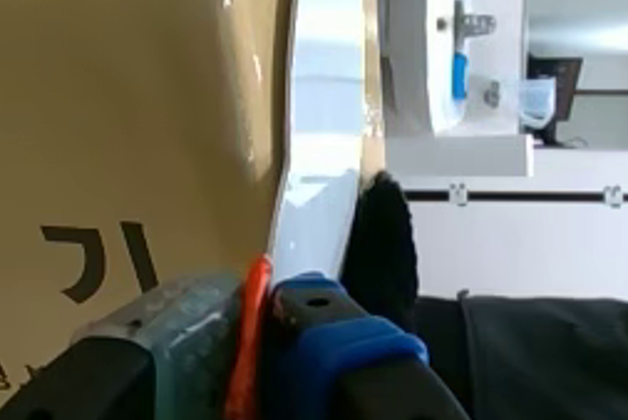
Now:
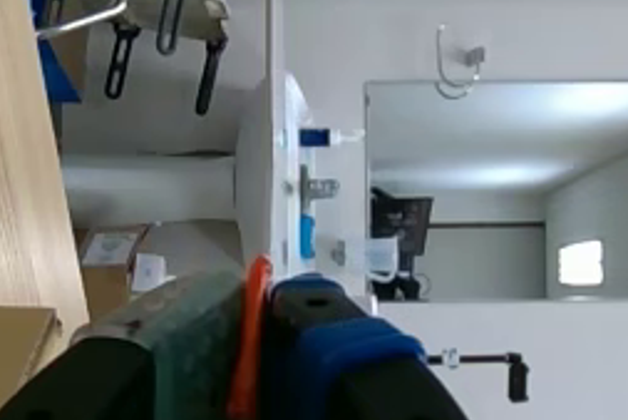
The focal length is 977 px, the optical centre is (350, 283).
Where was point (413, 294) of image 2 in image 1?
[563, 145]
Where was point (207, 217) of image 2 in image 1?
hidden
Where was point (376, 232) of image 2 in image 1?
[530, 76]
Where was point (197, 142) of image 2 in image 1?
out of view
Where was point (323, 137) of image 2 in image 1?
out of view
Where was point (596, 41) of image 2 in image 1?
out of view
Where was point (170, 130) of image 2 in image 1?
out of view
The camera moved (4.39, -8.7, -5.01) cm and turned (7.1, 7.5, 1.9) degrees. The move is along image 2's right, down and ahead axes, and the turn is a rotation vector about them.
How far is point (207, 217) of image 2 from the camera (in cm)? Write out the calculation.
Match in image 1: hidden, so can't triangulate
Depth ≈ 235.4 cm
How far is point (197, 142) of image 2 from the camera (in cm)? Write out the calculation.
Match in image 1: out of view, so can't triangulate
Depth ≈ 243.5 cm
